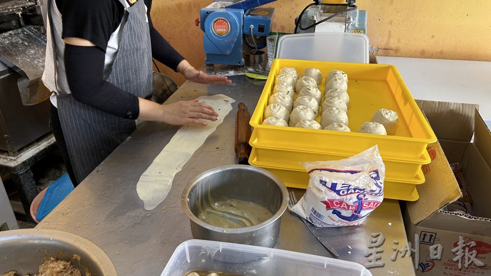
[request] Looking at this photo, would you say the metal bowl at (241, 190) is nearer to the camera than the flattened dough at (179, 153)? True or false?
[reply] true
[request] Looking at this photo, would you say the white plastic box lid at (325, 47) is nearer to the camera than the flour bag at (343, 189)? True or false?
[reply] false
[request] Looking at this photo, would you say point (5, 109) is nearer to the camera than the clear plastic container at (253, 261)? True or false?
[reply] false
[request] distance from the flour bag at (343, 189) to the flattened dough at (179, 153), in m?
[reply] roughly 0.463 m
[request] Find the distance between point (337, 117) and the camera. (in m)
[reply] roughly 1.033 m
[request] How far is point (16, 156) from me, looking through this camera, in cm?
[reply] roughly 174.3 cm
